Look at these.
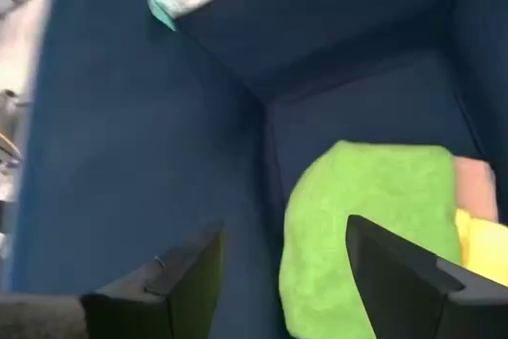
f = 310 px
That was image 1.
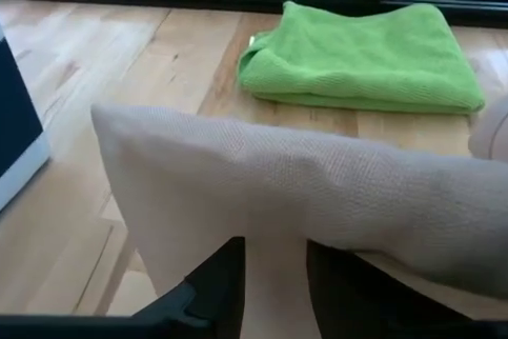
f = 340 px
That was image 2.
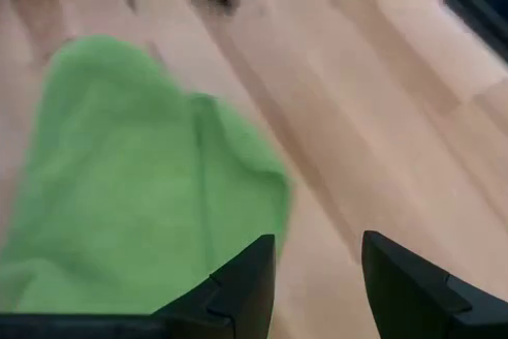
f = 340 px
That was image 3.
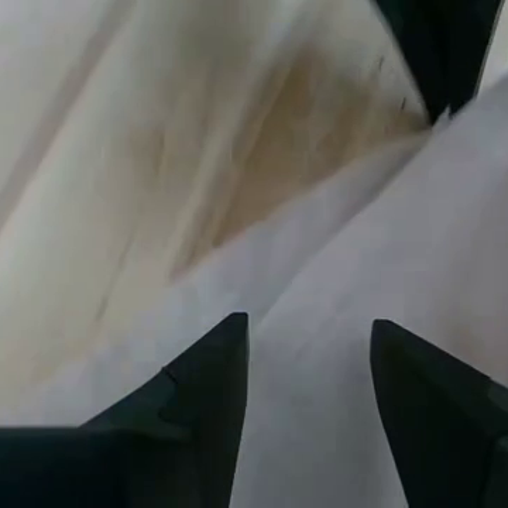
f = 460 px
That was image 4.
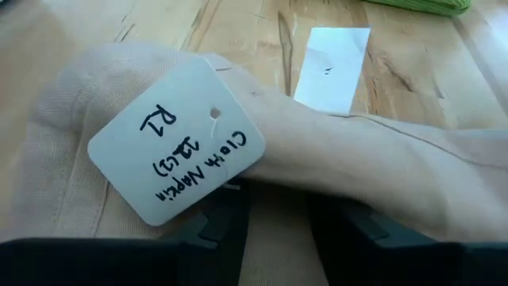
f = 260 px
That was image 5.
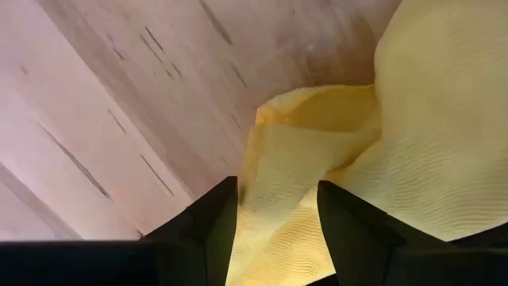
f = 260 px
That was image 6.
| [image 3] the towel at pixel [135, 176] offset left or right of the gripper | 10.9 cm to the left |
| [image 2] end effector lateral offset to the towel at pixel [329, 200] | 1.0 cm to the right |
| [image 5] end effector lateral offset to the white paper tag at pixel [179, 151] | 3.6 cm to the left |
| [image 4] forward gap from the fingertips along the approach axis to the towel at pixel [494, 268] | 3.2 cm |
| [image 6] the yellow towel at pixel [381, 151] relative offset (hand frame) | 4.2 cm to the right / 1.6 cm up / 0.3 cm forward |
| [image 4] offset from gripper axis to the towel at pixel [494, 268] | 5.8 cm to the right / 0.4 cm up |
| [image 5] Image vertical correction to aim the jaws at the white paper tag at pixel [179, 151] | up |
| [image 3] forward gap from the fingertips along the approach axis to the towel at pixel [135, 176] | 10.2 cm |
